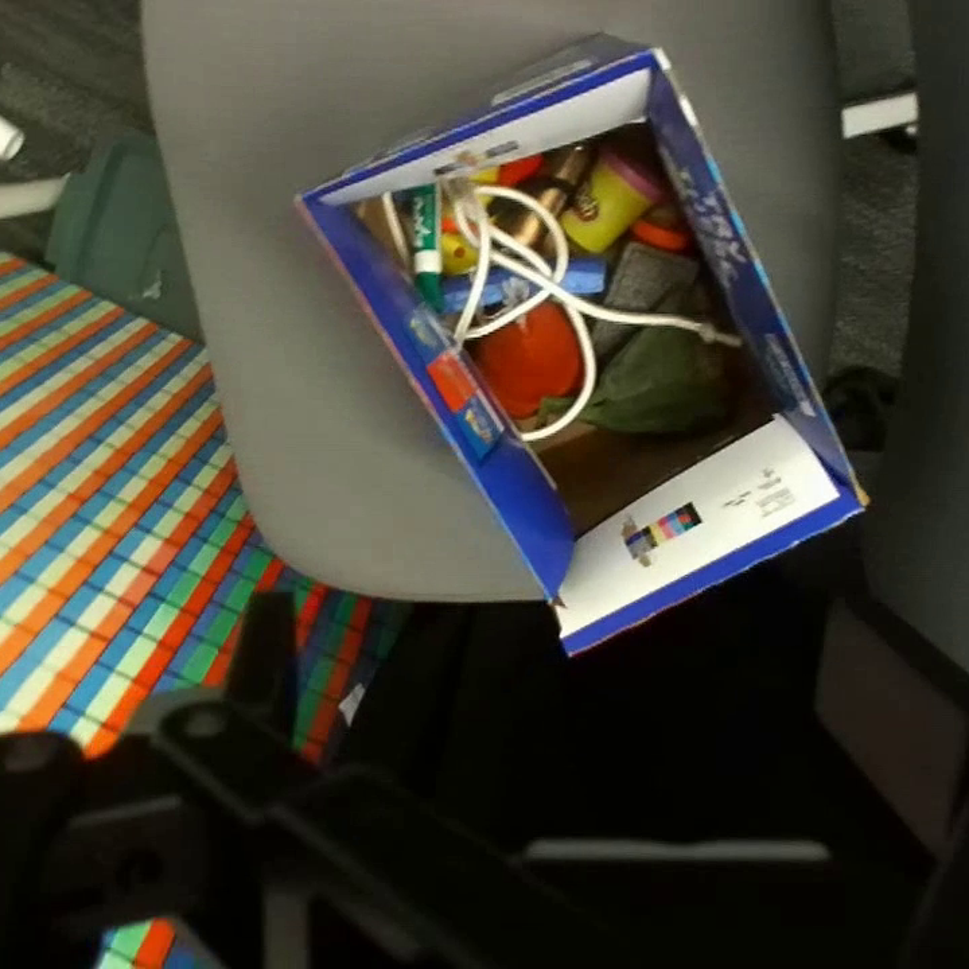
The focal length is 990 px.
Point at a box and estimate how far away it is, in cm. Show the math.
Pixel: (739, 493)
Edge pixels: (472, 112), (709, 586)
Size in pixels = √((709 − 472)² + (586 − 112)²) = 530 px
Real size ≈ 26.2 cm
Depth = focal length × real size ÷ size in pixels = 990 × 26.2 ÷ 530 = 48.9 cm
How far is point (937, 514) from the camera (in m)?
0.555
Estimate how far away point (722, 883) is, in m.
0.092
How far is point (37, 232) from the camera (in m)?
1.138
